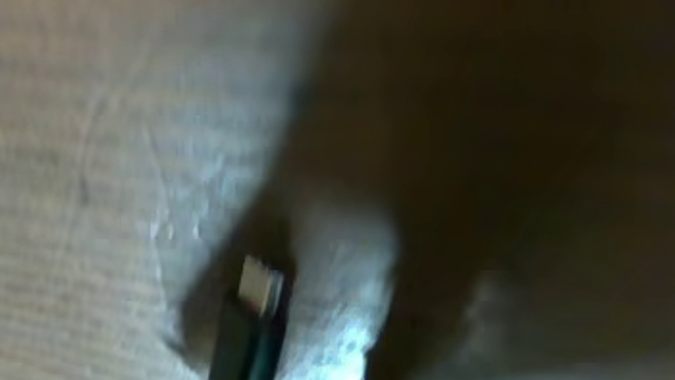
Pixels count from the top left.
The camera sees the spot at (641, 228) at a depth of 8.2cm.
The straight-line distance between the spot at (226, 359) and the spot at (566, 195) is 5.6cm.
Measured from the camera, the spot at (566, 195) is 8.2cm away.
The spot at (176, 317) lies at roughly 10.1cm from the camera.
